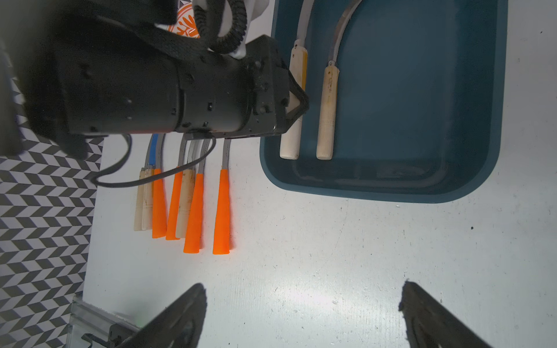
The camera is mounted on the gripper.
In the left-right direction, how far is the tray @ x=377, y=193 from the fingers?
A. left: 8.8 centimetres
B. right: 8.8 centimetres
B
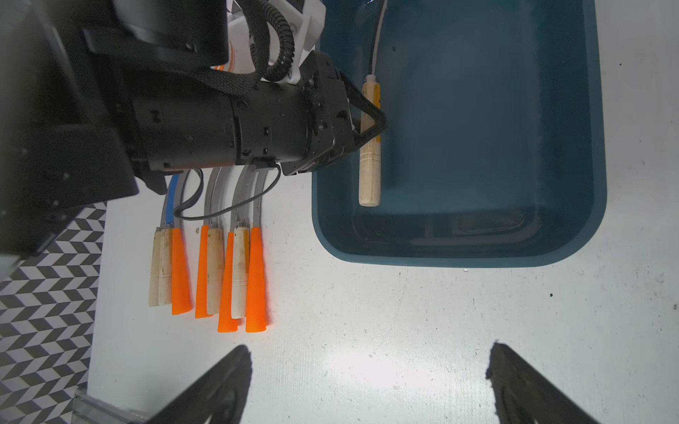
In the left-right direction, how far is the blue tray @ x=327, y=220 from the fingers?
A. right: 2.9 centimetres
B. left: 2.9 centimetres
B
